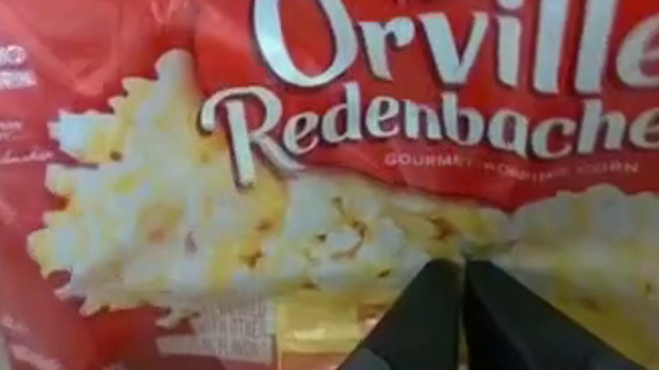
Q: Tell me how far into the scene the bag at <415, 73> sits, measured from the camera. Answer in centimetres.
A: The camera sees the bag at <415, 73> at a depth of 8.7 cm.
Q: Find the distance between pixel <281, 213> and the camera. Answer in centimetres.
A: The distance between the camera and pixel <281, 213> comes out to 10.2 cm.
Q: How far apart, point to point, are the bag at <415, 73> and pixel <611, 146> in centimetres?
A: Pixel <611, 146> lies at a distance from the bag at <415, 73> of about 3.0 cm.
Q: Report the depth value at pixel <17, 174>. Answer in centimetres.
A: Measured from the camera, pixel <17, 174> is 10.2 cm away.
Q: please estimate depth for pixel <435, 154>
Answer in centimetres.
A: Pixel <435, 154> lies at roughly 9.4 cm from the camera.
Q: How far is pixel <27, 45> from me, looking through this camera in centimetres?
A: The estimated depth of pixel <27, 45> from the camera is 9.3 cm.
